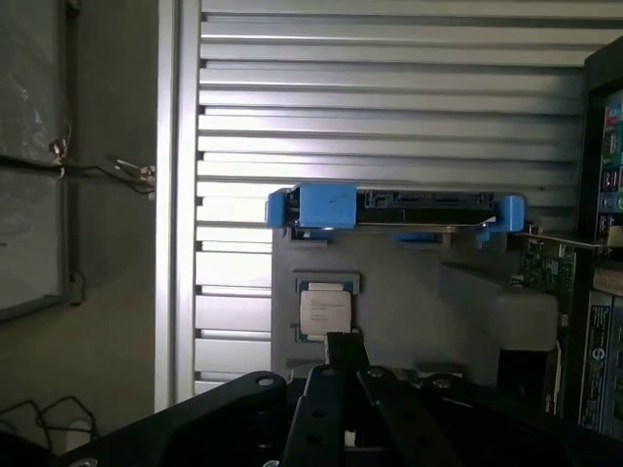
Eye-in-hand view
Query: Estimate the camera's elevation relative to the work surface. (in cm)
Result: 33.7
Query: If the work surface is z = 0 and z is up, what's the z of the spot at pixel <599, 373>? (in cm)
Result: 2.0
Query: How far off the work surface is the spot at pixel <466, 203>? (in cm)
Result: 15.5
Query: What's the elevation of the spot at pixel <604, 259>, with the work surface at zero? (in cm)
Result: 3.3
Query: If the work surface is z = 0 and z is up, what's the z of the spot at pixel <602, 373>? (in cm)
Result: 2.0
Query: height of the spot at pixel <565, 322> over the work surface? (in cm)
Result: 8.2
